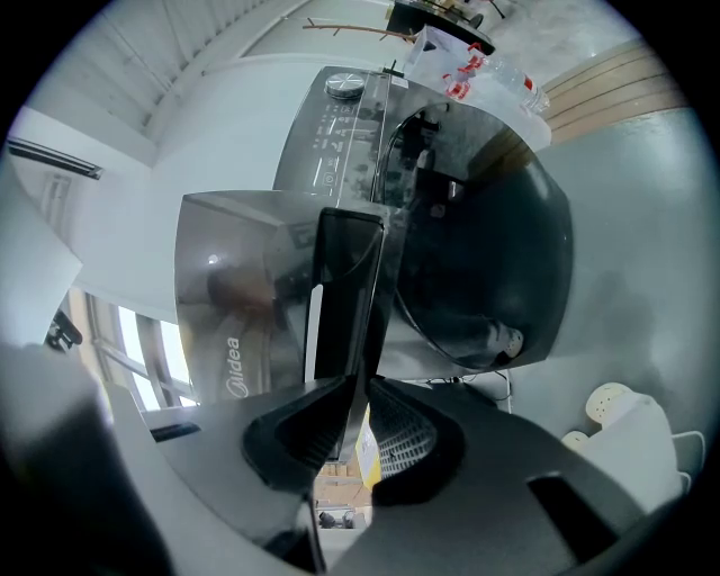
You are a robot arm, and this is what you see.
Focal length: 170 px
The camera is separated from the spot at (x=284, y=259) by 3.9 inches.
